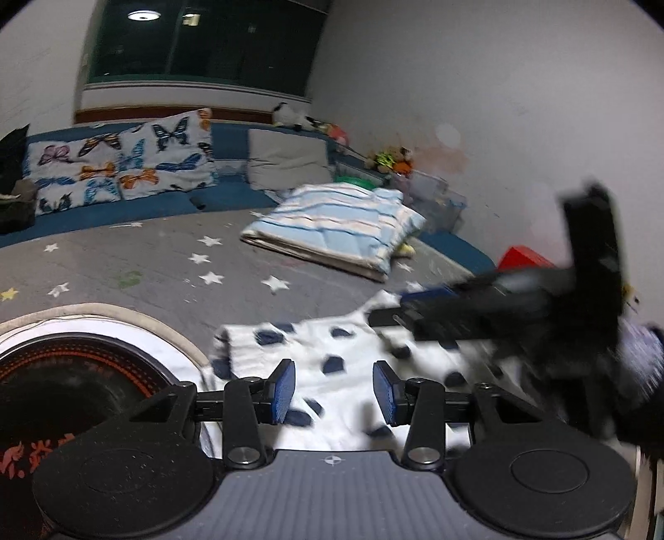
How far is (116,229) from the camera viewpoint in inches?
13.98

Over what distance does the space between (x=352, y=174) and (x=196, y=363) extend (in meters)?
2.083

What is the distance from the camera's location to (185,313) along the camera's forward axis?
26.2cm

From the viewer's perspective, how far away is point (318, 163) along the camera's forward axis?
2.039m

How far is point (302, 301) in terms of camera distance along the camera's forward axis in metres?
0.323

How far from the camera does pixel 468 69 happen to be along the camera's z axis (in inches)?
57.36

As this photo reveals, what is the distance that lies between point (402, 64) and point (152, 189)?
189.0 cm

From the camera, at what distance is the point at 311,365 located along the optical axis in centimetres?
19.3

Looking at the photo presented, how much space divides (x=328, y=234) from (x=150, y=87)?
2326 millimetres

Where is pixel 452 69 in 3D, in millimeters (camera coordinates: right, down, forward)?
(770, -1453, 1538)

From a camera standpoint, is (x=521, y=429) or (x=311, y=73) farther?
(x=311, y=73)

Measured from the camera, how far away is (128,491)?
41mm

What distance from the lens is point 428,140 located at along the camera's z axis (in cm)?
182.1

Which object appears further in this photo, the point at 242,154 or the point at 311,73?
the point at 311,73

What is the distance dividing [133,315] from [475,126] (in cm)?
196.6

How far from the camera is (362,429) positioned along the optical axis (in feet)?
0.498

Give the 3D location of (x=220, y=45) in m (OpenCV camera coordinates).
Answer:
(-0.969, -2.092, 1.875)

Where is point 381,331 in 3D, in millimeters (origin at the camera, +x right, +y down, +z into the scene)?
(39, 33, 258)

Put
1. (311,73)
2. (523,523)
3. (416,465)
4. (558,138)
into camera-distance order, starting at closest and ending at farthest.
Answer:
(523,523) → (416,465) → (558,138) → (311,73)

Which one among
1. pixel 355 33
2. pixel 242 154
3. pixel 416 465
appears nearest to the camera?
pixel 416 465

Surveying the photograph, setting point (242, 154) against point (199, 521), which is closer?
point (199, 521)

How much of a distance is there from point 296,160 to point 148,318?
192.5 centimetres

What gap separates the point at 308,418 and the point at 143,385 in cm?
13.2
